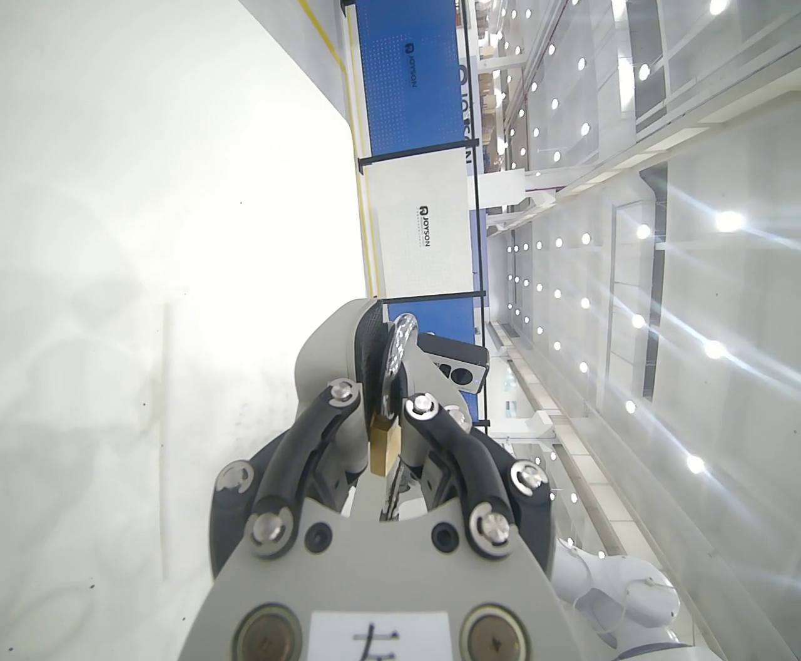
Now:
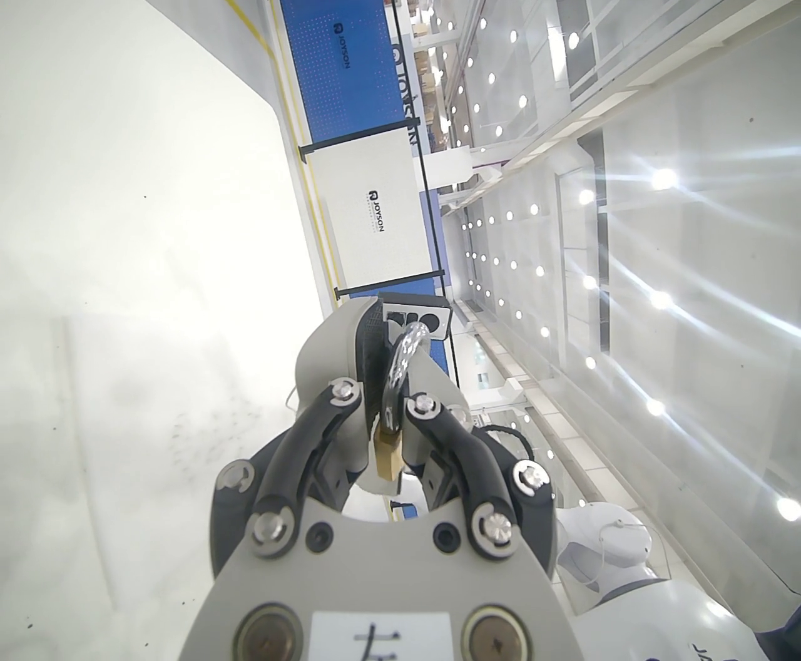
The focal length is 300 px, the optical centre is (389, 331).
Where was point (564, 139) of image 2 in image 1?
[625, 171]
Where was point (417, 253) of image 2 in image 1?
[459, 271]
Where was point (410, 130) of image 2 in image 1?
[467, 150]
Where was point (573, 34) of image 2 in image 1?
[644, 65]
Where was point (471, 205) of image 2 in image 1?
[519, 228]
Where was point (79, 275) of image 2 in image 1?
[181, 269]
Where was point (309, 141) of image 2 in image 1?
[368, 154]
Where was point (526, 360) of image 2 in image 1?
[560, 394]
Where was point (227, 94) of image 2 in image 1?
[313, 112]
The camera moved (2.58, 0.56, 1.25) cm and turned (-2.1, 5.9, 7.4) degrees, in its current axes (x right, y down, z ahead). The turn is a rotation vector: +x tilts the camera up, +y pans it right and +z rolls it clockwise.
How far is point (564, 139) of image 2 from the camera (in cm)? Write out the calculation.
In image 1: (625, 171)
Lens distortion: too large to triangulate
Depth by eye ≈ 411.0 cm
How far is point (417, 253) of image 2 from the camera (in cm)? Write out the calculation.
In image 1: (459, 271)
Lens distortion: small
Without the rotation = (459, 271) rotated by (2.1, -5.9, -7.4) degrees = (419, 254)
Shift in x = 419 - 417 = 2 px, too small to triangulate
Depth by eye ≈ 262.9 cm
